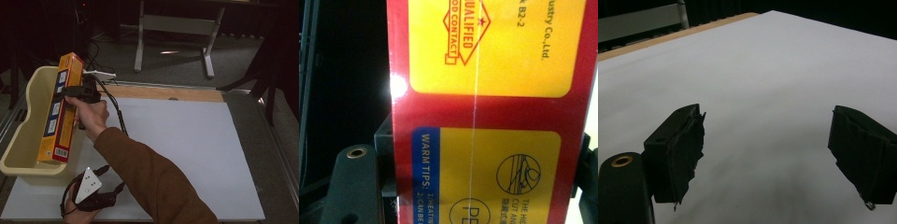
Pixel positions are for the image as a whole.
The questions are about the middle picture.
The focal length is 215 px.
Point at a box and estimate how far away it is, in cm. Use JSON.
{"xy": [491, 106], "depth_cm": 6.6}
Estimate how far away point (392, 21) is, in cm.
6.2
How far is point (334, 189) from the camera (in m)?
0.057
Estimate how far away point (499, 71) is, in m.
0.063
